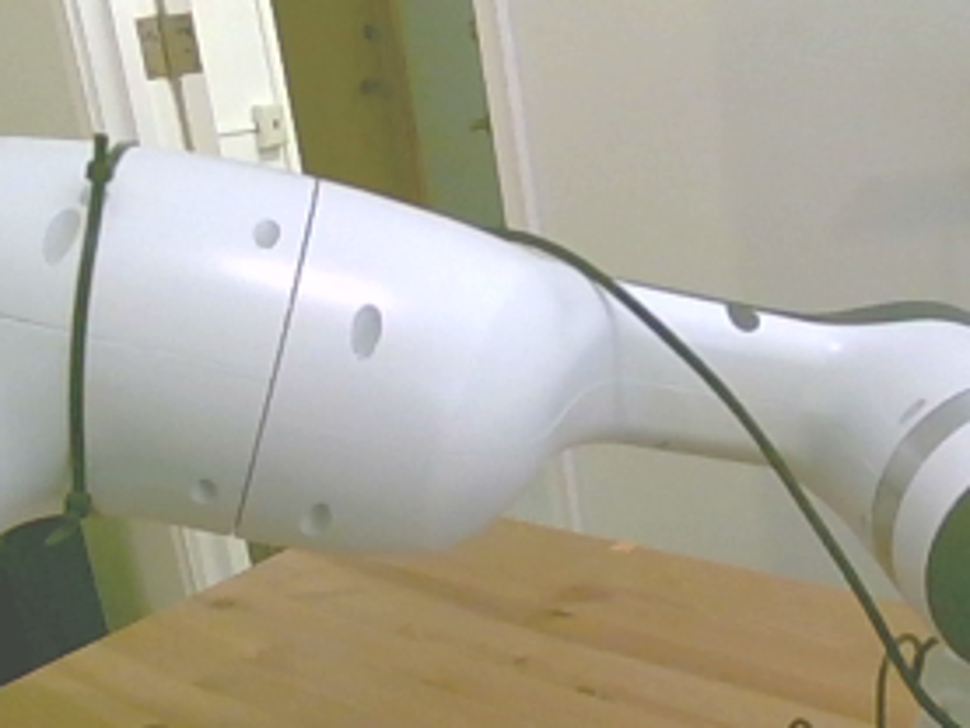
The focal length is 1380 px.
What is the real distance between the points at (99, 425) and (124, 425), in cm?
0.6
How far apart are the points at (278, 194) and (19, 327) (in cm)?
7.6
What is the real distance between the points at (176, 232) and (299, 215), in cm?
3.3
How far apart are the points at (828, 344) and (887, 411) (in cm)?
4.8
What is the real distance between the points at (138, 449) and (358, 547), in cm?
6.8
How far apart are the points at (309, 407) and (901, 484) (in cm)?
20.9
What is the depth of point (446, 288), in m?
0.379
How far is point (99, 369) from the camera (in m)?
0.353
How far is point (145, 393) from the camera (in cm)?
35.6
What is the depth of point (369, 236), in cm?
37.8
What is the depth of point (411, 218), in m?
0.393
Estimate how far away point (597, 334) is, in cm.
47.1
